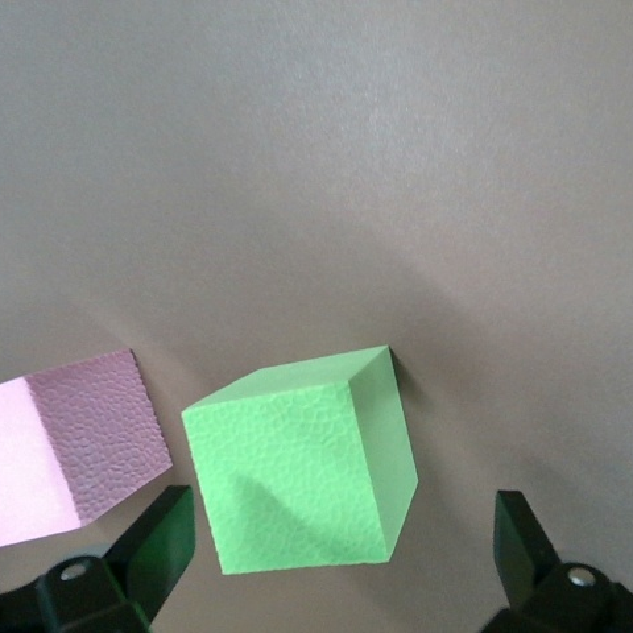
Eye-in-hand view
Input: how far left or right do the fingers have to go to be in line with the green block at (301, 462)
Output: 0.5 inches left
